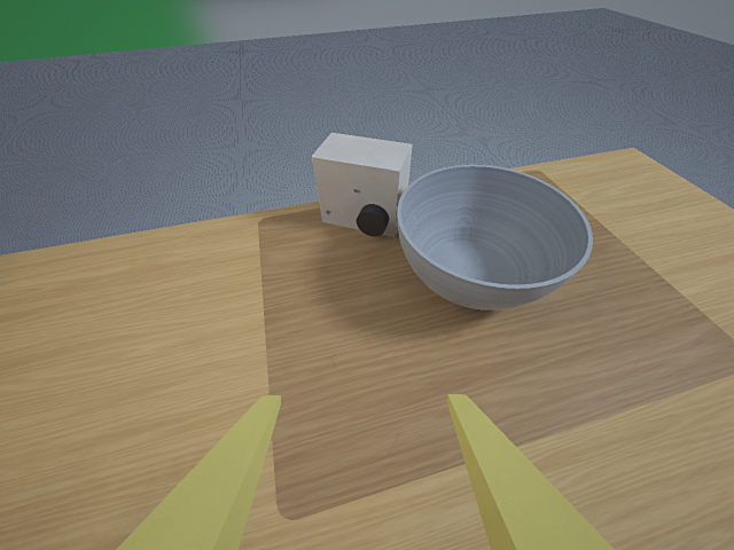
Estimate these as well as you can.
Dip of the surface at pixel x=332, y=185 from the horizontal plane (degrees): 90
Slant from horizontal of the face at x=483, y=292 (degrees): 83
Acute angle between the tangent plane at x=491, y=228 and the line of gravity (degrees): 36
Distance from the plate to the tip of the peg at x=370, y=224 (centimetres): 1.6
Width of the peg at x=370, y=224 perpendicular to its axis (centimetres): 3.6
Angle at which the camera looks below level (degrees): 50
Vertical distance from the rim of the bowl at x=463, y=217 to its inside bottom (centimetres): 7.7
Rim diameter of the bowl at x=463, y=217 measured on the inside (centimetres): 16.2
